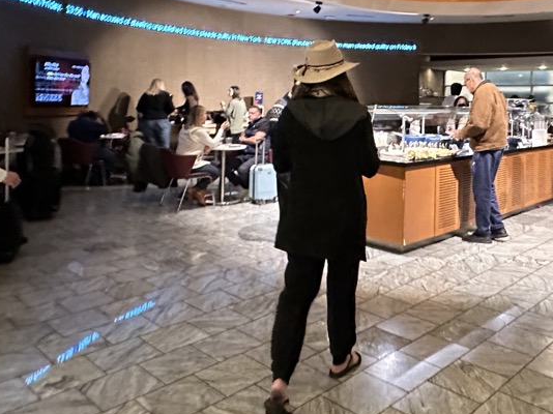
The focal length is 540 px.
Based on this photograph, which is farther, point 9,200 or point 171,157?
point 171,157

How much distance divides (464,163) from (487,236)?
83 cm

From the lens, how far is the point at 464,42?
531 inches

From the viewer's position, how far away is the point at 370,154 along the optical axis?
261 centimetres

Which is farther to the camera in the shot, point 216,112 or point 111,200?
point 216,112

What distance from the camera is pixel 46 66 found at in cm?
890

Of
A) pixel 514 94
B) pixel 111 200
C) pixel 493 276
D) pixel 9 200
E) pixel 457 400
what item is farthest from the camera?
pixel 514 94

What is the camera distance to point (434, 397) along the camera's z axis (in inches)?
115

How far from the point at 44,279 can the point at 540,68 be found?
13064 millimetres

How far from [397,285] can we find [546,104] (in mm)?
11694

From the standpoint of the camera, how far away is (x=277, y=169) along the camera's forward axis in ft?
9.01

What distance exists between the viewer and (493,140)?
5386mm

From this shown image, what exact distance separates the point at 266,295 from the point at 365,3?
24.4 feet

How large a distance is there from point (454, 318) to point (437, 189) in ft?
6.34

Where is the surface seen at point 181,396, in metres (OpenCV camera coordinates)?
(-0.44, 0.90, 3.08)

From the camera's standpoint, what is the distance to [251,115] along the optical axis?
904cm

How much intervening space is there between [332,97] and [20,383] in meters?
2.23

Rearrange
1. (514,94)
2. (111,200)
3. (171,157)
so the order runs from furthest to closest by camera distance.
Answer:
(514,94) > (111,200) > (171,157)

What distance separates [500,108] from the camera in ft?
17.2

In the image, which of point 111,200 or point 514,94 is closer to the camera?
point 111,200

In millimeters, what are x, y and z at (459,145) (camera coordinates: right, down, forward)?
(2111, -718, 5906)

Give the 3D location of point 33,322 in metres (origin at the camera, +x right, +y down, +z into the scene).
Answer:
(-1.55, 0.69, 4.08)

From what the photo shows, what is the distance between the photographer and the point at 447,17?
36.4ft
